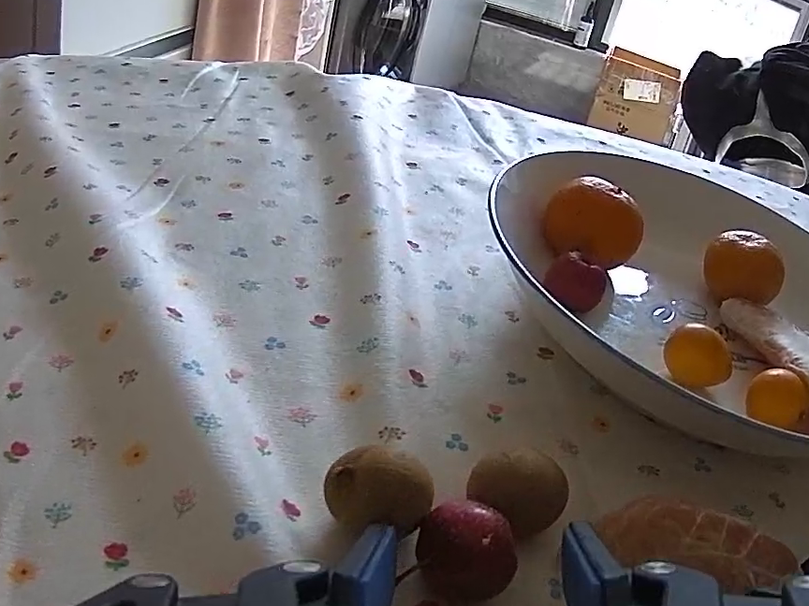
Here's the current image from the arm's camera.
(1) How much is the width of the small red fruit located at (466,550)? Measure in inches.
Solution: 1.0 in
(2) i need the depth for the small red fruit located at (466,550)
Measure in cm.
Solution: 16.4 cm
